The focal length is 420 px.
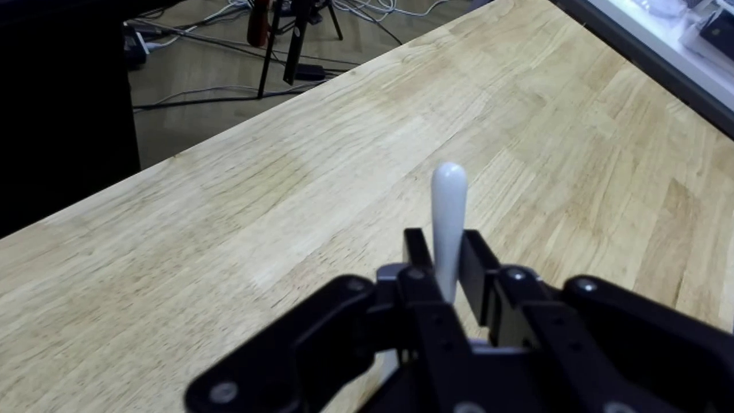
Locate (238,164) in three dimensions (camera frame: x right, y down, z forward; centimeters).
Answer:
(-11.3, -3.8, 36.5)

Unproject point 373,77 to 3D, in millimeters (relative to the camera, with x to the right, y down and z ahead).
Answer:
(5, -156, 499)

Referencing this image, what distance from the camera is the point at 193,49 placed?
1.378 metres

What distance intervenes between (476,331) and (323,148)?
21.9cm

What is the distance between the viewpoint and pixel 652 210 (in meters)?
0.548

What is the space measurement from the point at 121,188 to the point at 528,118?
48.2 centimetres

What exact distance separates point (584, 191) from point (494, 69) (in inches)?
8.60

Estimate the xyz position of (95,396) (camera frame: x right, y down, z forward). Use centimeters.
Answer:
(-15.8, 10.8, 24.3)

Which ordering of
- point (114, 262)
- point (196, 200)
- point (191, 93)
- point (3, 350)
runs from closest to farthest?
point (3, 350) < point (114, 262) < point (196, 200) < point (191, 93)

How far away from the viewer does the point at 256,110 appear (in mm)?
1327

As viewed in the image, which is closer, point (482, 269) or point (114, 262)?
point (482, 269)

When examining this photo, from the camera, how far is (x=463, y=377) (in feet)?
0.255

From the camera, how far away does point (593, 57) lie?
75.1 cm

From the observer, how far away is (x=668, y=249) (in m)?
0.513

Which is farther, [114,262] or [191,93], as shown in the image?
[191,93]

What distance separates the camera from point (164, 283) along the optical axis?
290mm

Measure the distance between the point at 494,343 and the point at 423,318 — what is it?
0.046 metres

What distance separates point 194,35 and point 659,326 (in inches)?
62.57

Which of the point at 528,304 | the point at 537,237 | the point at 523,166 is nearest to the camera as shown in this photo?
the point at 528,304

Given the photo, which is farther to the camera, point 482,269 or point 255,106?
point 255,106

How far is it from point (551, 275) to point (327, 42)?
146.1 cm

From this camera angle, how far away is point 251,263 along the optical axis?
320mm

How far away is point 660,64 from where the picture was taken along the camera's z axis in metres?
0.807
